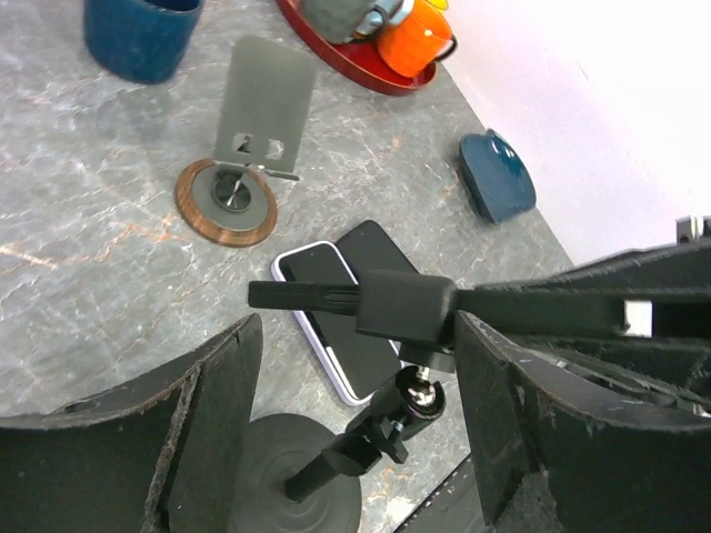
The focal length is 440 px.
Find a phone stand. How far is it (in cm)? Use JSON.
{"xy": [226, 200], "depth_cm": 38.6}
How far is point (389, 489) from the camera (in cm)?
36.3
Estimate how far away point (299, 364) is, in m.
0.368
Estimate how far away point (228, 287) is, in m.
0.363
